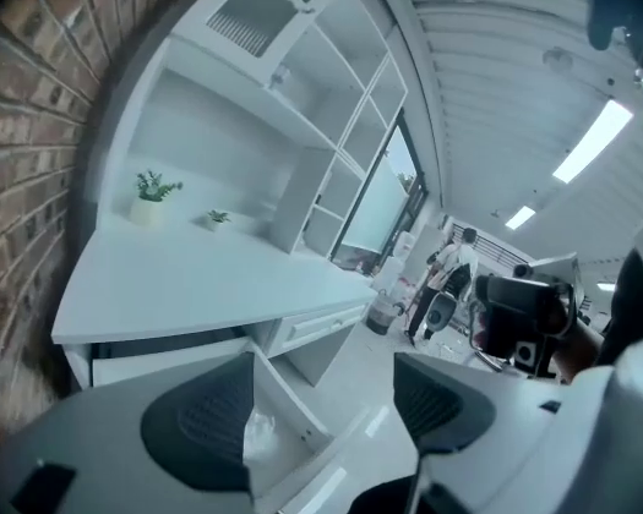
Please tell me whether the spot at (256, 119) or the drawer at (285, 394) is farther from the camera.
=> Measured from the camera, the farther of the spot at (256, 119) and the drawer at (285, 394) is the spot at (256, 119).
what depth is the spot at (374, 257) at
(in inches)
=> From the lens, the spot at (374, 257) is about 131.7 inches away.
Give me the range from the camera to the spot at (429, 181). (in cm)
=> Relative to the camera, the spot at (429, 181) sits at a depth of 334.5 centimetres.
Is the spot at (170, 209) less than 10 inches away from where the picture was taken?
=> no
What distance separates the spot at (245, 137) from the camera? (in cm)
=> From the viewpoint of this photo, the spot at (245, 137) is 72.9 centimetres away.
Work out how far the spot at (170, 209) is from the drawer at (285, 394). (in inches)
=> The estimated distance from the drawer at (285, 394) to the spot at (170, 209) is 29.6 inches.
